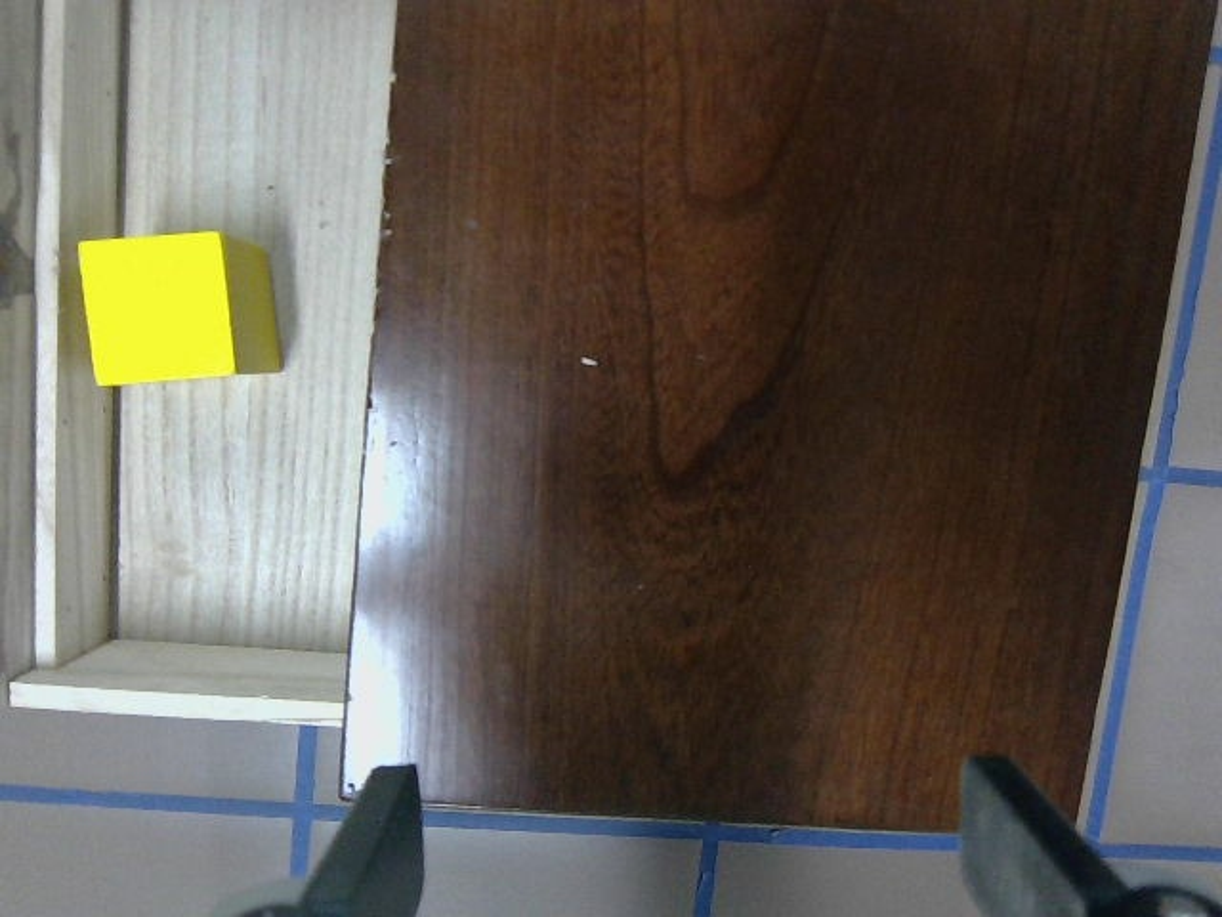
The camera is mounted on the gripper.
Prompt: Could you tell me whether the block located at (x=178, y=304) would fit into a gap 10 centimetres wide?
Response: Yes.

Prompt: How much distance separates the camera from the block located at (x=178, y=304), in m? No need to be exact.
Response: Approximately 0.30 metres.

